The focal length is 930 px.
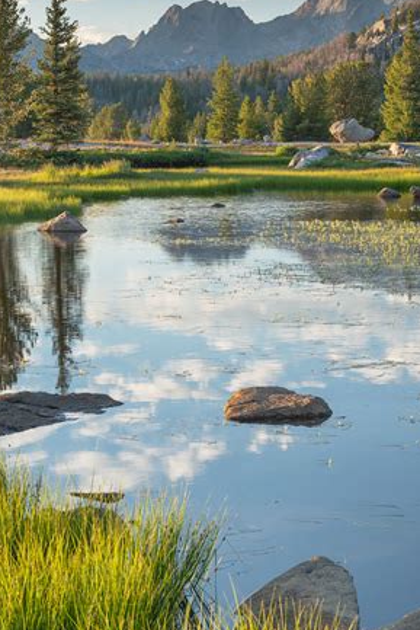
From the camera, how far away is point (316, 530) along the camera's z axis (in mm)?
7268

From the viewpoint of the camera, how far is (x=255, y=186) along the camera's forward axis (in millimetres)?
49074

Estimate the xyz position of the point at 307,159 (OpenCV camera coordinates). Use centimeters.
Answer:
(679, -1085, 6398)

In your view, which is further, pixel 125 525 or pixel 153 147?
pixel 153 147

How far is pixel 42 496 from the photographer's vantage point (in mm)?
6909

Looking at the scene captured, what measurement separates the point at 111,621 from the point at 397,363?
785cm

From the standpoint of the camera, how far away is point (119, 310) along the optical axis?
55.1 ft

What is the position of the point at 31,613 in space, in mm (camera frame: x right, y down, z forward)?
(-956, 1595, 5183)

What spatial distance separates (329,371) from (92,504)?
205 inches

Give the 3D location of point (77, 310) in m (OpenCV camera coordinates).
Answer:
(-2.37, -0.09, 16.88)

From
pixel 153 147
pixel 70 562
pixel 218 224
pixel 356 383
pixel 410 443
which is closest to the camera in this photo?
pixel 70 562

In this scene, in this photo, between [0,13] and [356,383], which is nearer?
[356,383]

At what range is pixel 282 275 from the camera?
20.3 m

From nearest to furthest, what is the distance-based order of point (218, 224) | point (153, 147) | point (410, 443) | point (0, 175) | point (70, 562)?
point (70, 562) → point (410, 443) → point (218, 224) → point (0, 175) → point (153, 147)

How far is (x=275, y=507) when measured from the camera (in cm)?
773

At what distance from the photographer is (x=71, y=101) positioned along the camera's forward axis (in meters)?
60.5

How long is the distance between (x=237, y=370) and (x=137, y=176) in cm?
4195

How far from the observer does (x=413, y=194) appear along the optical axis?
40.6 metres

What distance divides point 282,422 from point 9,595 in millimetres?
5163

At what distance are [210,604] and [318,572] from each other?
77 cm

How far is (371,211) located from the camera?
35147 millimetres

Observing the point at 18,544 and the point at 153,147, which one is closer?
the point at 18,544

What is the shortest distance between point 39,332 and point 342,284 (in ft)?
21.8
